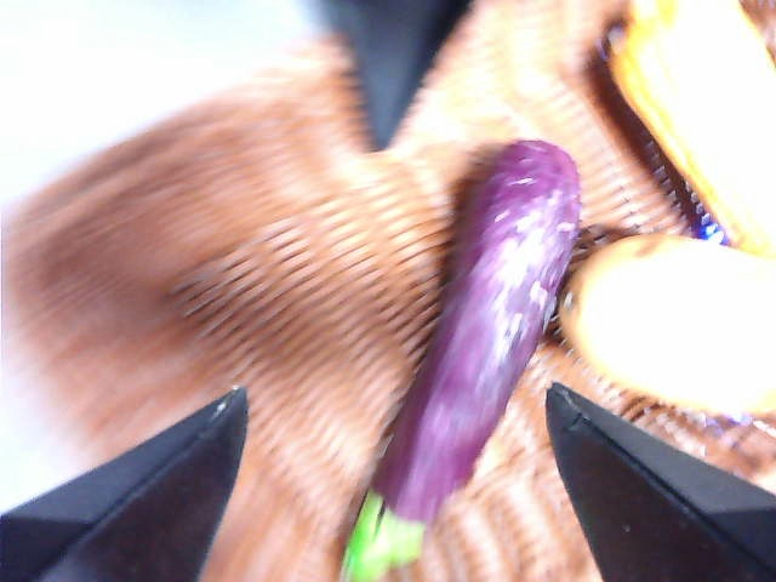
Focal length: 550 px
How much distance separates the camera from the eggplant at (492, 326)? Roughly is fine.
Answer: approximately 179 mm
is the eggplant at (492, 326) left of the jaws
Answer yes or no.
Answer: no
